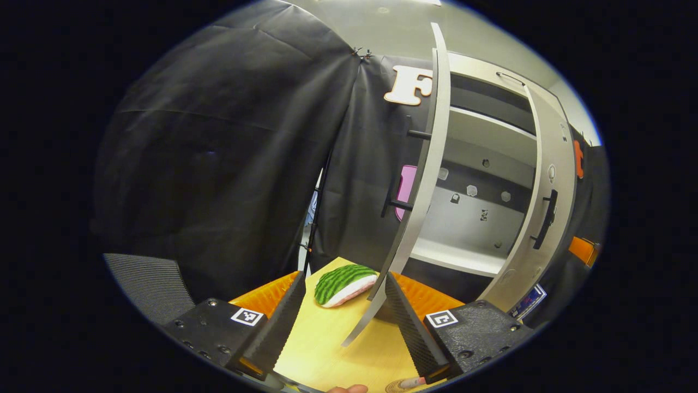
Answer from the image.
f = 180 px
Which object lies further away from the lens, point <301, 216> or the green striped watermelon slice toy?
point <301, 216>
